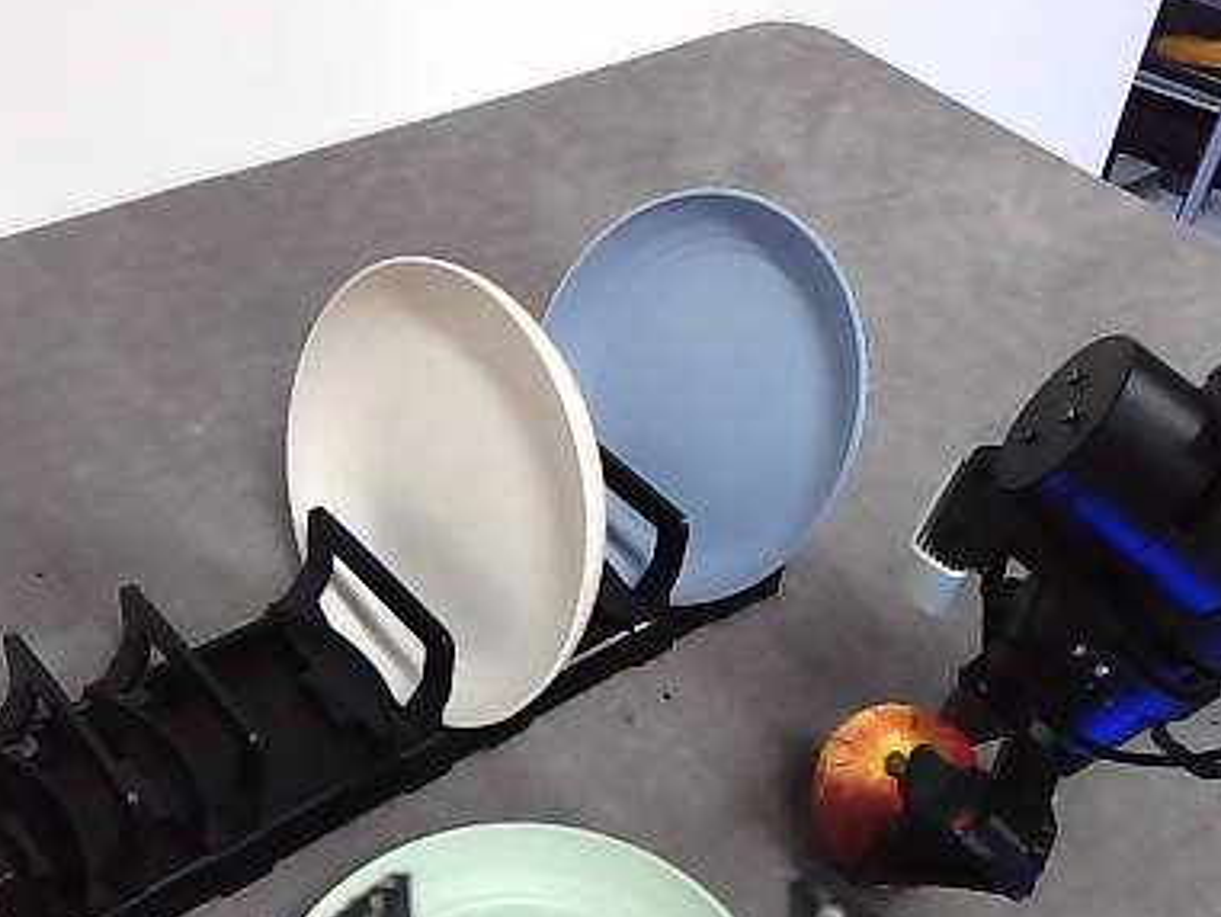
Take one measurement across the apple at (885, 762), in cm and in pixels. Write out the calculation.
Real size ≈ 7.0 cm
Opposite edges: (814, 823), (938, 717)
Size in pixels = √((938 - 814)² + (823 - 717)²) = 163 px
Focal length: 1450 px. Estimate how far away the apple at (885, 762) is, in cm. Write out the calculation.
Distance from the camera = focal length · real size / size in pixels = 1450 · 7.0 / 163 = 62.3 cm
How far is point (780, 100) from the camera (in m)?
1.137
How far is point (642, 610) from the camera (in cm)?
69.5
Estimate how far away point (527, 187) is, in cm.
101.3
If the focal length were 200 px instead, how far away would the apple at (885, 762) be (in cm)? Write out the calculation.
Distance from the camera = focal length · real size / size in pixels = 200 · 7.0 / 163 = 8.6 cm
